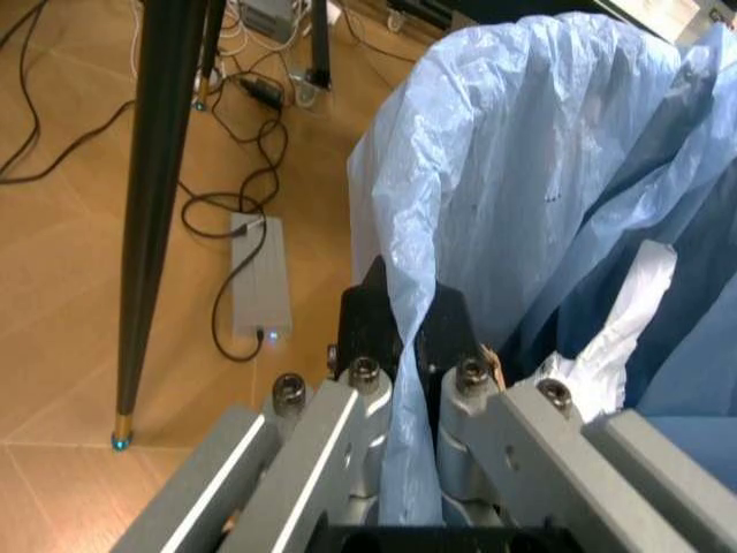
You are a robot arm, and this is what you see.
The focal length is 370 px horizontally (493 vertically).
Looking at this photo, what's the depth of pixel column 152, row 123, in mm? Approx. 342 millimeters
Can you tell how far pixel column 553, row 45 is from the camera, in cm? Approx. 13.4 centimeters
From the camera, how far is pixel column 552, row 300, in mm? Approx. 181 millimeters
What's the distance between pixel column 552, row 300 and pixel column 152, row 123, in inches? Approx. 13.9 inches
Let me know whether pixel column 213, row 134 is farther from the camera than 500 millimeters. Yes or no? Yes
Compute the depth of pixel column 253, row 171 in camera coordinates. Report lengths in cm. Approx. 110.4 centimeters
